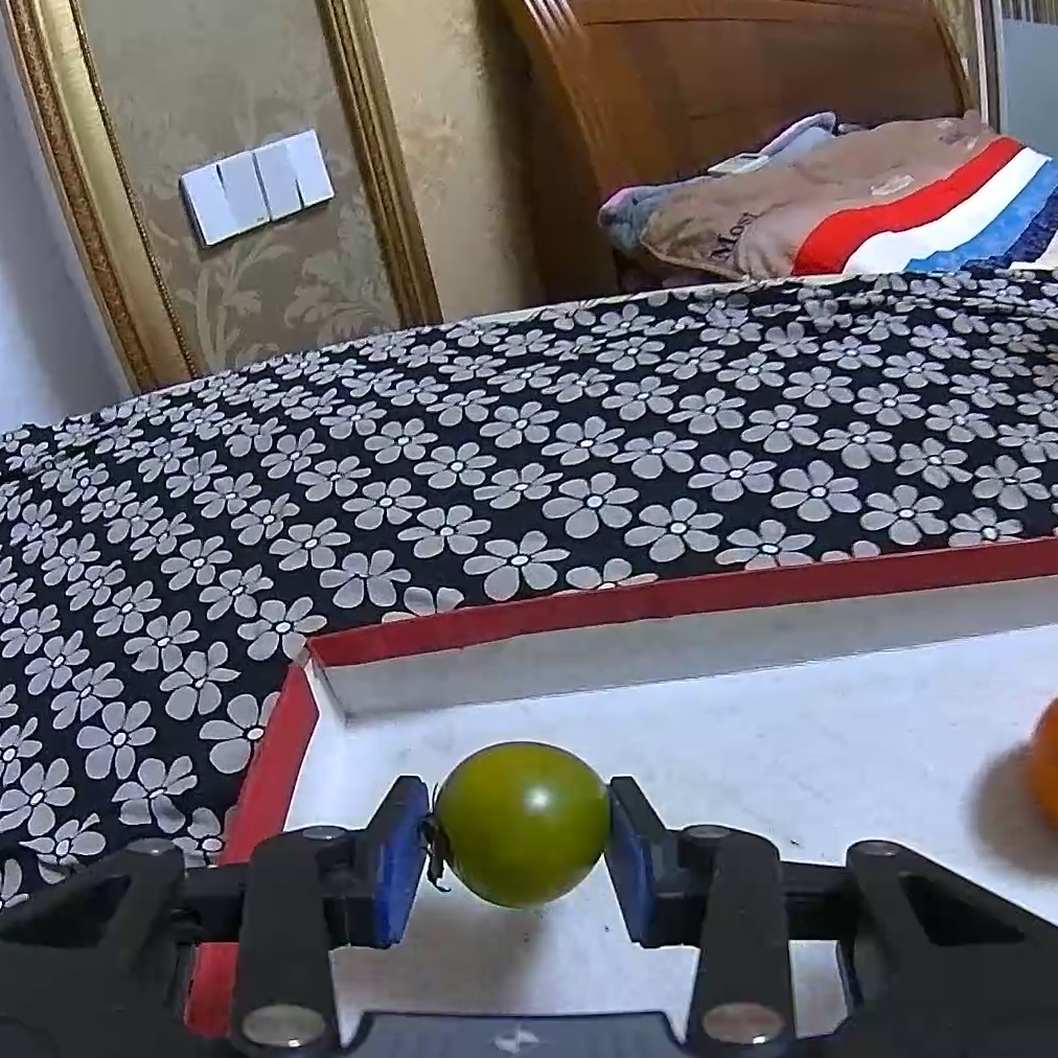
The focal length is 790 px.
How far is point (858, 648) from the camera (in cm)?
22.5
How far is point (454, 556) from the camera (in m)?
0.312
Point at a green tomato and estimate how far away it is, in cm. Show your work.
Position in the image: (520, 810)
Edge pixels: (521, 742), (521, 906)
Size in pixels = 906 - 742 = 164 px
Physical size: about 3.0 cm
Distance from the camera = focal length * physical size / size in pixels = 790 * 3.0 / 164 = 14.5 cm
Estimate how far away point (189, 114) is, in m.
0.676
